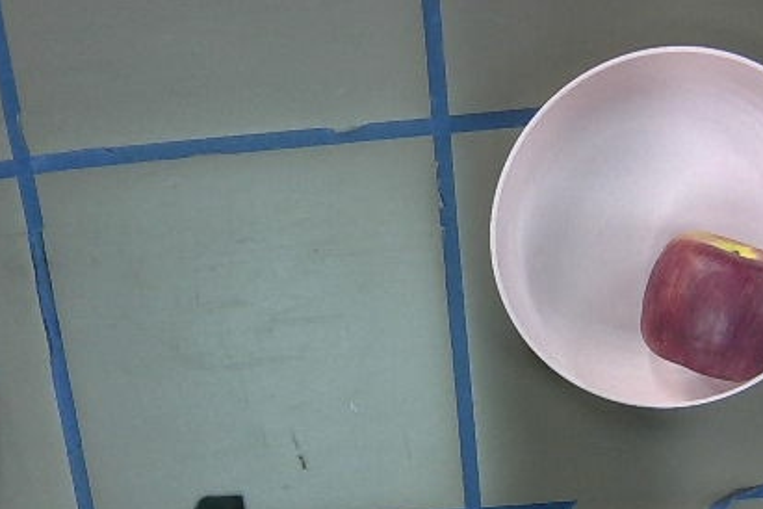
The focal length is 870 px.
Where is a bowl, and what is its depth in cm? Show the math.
Pixel: (665, 142)
Edge pixels: (672, 47), (672, 407)
Size in the image = 407 − 47 = 360 px
Physical size ≈ 19.8 cm
Distance from the camera = focal length × physical size ÷ size in the image = 870 × 19.8 ÷ 360 = 47.9 cm
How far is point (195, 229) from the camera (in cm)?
49.7
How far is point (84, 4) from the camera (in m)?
0.471
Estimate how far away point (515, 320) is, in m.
0.477
